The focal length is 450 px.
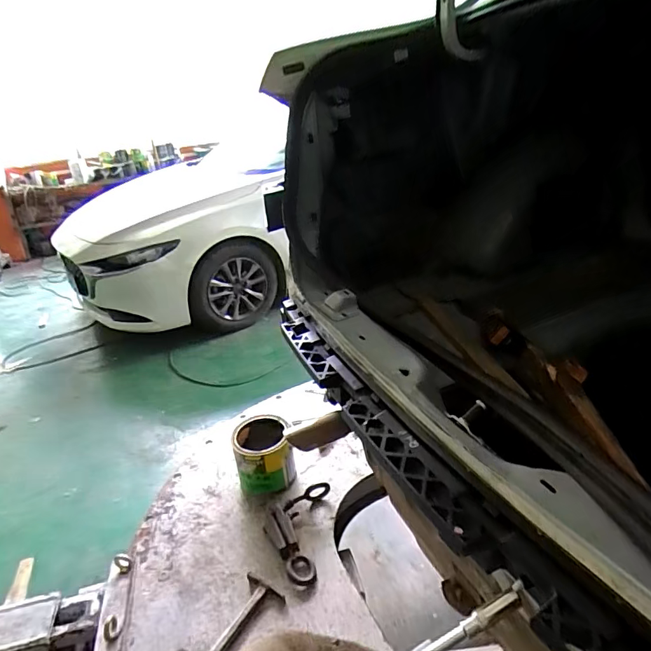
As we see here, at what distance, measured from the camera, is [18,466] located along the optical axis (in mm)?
2161

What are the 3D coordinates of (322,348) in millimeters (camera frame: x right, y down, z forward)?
(-4, 32, 644)

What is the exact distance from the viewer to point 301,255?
3.444 feet

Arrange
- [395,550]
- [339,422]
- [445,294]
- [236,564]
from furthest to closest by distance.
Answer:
[395,550], [445,294], [236,564], [339,422]

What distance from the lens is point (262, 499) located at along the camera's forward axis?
1220mm

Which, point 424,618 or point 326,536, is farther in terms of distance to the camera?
point 424,618

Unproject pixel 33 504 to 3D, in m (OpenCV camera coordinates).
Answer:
(-1.242, 0.761, 1.927)

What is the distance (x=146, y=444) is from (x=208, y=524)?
1.228 meters

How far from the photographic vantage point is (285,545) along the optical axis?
1.036 metres

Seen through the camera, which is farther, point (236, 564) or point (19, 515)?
point (19, 515)

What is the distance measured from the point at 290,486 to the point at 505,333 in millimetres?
724

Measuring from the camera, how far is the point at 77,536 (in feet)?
5.917

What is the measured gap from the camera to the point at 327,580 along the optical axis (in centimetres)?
100.0

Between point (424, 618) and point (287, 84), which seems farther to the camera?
point (424, 618)

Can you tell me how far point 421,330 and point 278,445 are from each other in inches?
18.07

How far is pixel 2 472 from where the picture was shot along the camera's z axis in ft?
6.946

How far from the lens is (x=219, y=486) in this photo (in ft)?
4.172

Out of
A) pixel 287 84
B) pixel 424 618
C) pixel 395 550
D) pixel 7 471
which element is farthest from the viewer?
pixel 7 471

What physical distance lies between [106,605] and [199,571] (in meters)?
0.195

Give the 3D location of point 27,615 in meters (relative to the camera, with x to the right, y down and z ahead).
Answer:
(-0.617, 0.598, 0.937)

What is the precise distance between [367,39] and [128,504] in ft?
6.255

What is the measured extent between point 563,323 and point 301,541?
76.2cm

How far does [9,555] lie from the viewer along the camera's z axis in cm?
173.1
